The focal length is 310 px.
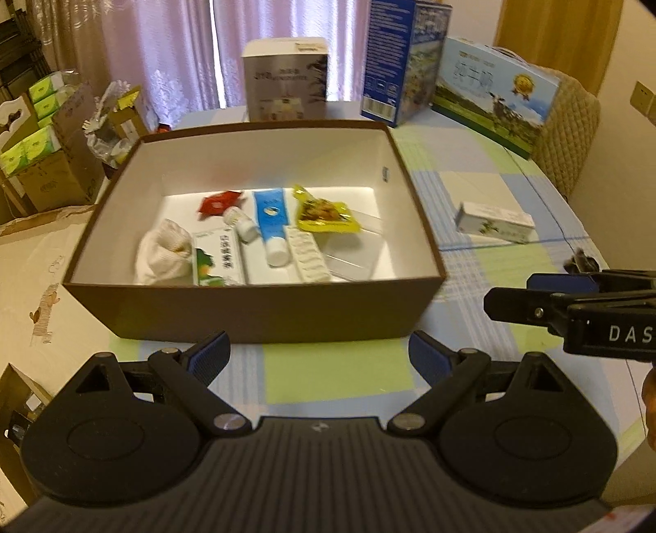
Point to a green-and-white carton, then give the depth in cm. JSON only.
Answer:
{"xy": [217, 260], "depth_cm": 33.1}

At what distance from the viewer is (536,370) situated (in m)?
0.070

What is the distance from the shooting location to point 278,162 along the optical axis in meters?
0.408

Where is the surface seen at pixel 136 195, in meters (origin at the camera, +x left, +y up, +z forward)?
(0.247, 0.085, 0.352)

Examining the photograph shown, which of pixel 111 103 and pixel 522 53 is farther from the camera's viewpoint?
pixel 111 103

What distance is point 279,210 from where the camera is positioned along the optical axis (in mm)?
411

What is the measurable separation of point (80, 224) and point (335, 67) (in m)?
1.307

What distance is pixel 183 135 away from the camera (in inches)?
14.06

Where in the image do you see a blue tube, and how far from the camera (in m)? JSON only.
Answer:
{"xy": [271, 222], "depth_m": 0.393}

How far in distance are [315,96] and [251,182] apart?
0.176m

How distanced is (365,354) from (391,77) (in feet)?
1.645

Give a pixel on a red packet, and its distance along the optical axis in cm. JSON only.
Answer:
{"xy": [217, 203], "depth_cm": 39.6}

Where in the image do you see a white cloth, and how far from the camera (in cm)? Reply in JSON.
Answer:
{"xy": [162, 254], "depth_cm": 30.6}

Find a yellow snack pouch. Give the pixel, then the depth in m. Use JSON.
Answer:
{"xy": [324, 213], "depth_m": 0.357}

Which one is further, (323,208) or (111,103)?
(111,103)

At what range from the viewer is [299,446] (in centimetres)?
5.2

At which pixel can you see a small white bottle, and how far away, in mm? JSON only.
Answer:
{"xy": [242, 224], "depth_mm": 372}

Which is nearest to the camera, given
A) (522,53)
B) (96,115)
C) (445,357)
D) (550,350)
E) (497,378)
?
(497,378)

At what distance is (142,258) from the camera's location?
1.054 ft

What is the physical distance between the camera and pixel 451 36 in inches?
20.06

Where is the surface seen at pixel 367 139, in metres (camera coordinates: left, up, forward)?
(-0.064, 0.160, 0.384)

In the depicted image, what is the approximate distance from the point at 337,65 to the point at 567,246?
1328mm

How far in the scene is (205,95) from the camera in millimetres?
1310
